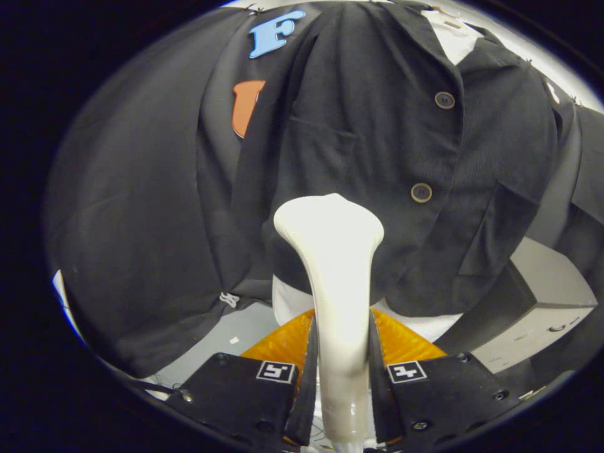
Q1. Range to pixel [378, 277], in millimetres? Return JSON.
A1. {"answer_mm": 225}

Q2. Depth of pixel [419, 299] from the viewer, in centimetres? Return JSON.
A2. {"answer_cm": 22.7}

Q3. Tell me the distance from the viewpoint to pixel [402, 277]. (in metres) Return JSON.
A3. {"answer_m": 0.220}

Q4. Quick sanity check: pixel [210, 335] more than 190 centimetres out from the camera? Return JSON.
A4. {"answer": false}

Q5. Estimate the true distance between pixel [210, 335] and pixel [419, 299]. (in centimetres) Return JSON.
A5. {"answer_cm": 144.9}

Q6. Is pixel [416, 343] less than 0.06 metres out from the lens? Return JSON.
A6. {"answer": false}

